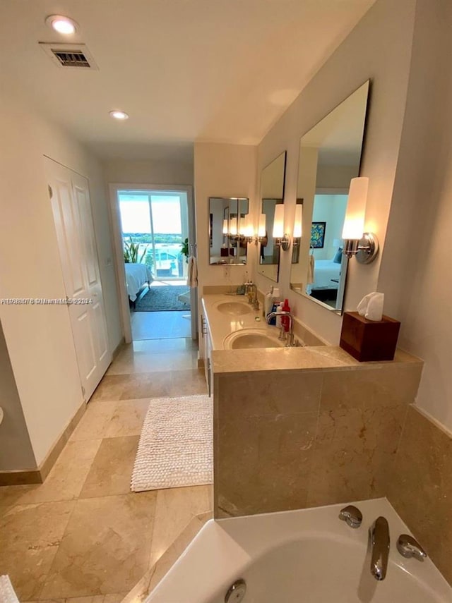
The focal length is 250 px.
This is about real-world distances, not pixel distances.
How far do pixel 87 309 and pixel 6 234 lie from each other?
118cm

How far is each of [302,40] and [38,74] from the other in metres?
1.40

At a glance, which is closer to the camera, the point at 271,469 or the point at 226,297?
the point at 271,469

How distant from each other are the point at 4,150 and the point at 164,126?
45.4 inches

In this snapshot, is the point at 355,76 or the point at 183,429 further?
the point at 183,429

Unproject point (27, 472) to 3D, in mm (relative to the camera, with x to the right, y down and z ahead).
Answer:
(-1276, 1100, 1598)

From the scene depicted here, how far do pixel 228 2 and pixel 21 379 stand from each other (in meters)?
2.07

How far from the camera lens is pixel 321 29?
3.44ft

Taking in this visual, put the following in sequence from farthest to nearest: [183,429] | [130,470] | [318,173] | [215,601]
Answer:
[183,429]
[130,470]
[318,173]
[215,601]

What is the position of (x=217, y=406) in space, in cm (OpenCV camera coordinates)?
(-3, 38, 90)

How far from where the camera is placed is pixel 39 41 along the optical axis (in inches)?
44.5

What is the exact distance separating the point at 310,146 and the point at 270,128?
0.83 meters

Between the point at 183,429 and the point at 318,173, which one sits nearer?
the point at 318,173

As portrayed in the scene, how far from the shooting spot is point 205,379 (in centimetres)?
269

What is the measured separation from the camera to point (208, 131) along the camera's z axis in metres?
2.15

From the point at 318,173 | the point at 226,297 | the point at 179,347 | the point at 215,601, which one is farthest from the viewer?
the point at 179,347

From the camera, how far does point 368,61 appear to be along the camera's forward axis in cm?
97

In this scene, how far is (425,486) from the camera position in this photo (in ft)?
2.98

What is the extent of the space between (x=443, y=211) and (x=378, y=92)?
0.51 metres

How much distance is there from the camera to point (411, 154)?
85cm

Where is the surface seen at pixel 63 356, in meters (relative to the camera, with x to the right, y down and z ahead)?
(-1.29, 0.44, 1.97)

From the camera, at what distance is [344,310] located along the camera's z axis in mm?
1182

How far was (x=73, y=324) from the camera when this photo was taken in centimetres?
217
